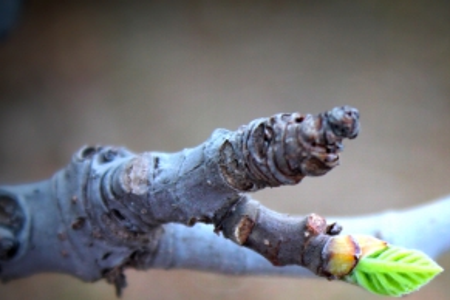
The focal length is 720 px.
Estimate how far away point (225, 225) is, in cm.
14.5
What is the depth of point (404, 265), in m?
0.136
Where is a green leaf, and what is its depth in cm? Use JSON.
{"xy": [395, 271], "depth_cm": 13.5}
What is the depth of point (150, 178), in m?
0.148
